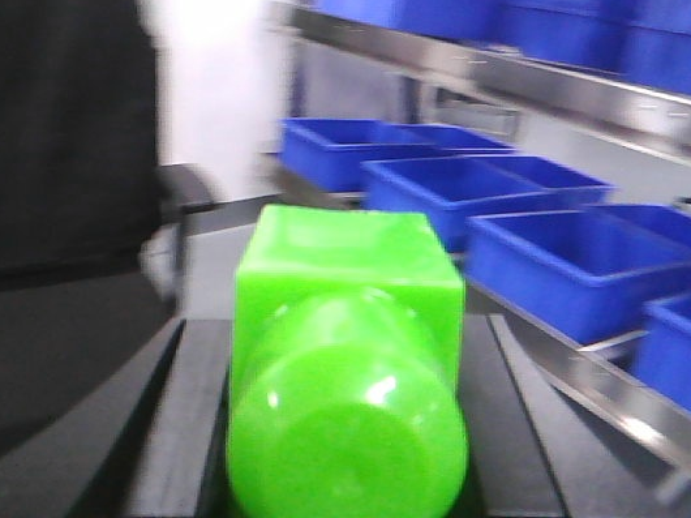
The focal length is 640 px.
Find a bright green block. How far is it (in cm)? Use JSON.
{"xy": [346, 349], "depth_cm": 8.0}
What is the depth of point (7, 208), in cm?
132.5
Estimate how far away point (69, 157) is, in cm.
135.9
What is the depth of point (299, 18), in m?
2.040
